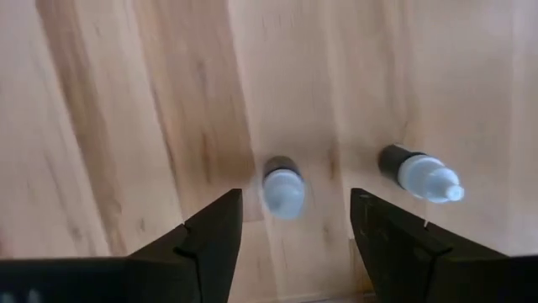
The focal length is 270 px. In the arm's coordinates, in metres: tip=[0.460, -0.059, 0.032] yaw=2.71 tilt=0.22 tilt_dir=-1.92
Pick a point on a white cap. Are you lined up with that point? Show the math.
White cap: at (283, 191)
Going straight down, the gripper lands at: (299, 198)
Gap right in the picture ~ -0.006 m
Gap up in the picture ~ 0.003 m
Picture right, in the arm's axes = (cos(yaw), sin(yaw)) = (cos(2.71), sin(2.71)) = (-0.908, 0.418)
Picture up, in the arm's axes = (-sin(yaw), cos(yaw)) = (-0.418, -0.908)
Move = gap right * picture right + gap up * picture up = -0.006 * (-0.908, 0.418) + 0.003 * (-0.418, -0.908) = (0.004, -0.005) m
New position = tip + move = (0.460, -0.059) + (0.004, -0.005) = (0.464, -0.064) m
Distance to move = sqrt(0.004**2 + (-0.005)**2) = 0.006 m
Lined up (within 0.02 m)? 0.006 < 0.02, so yes
